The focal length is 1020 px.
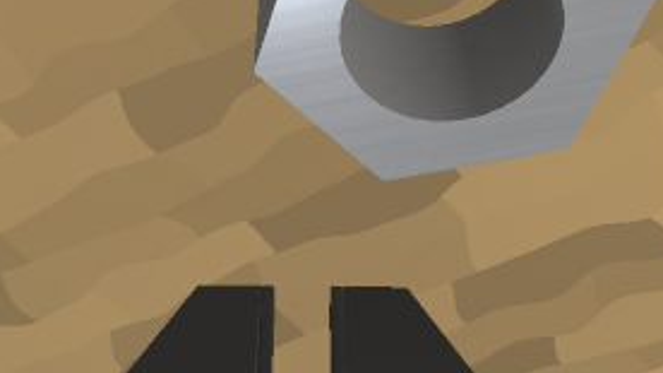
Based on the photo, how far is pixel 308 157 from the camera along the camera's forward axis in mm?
148

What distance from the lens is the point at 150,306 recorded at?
169 mm

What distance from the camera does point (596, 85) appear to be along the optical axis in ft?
0.38

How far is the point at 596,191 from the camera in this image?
0.15 meters

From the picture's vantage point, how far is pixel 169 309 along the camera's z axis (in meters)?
0.17

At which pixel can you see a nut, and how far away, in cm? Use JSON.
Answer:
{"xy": [476, 61], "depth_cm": 12.6}

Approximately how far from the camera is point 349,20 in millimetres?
124
